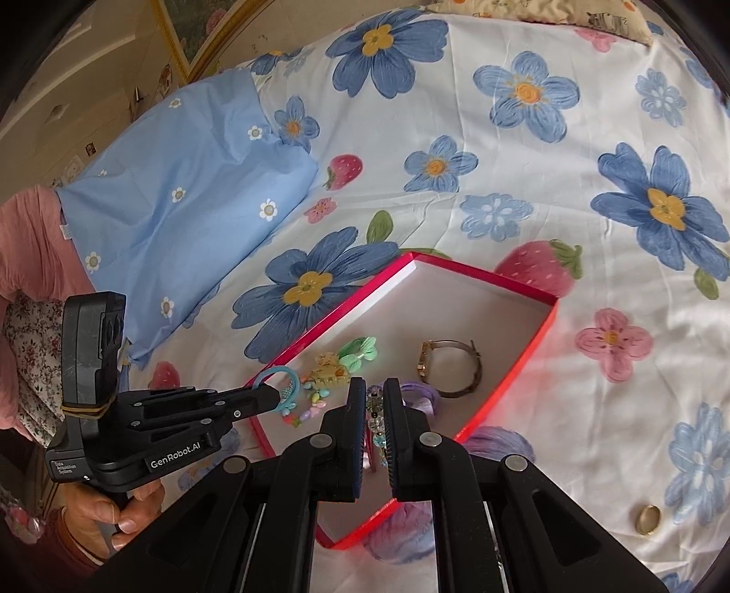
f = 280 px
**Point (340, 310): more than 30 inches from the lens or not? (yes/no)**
no

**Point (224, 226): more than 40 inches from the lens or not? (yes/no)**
no

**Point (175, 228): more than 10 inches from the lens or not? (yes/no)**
yes

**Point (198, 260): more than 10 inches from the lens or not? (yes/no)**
yes

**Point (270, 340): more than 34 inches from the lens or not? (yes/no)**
no

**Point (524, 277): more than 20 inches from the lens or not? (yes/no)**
no

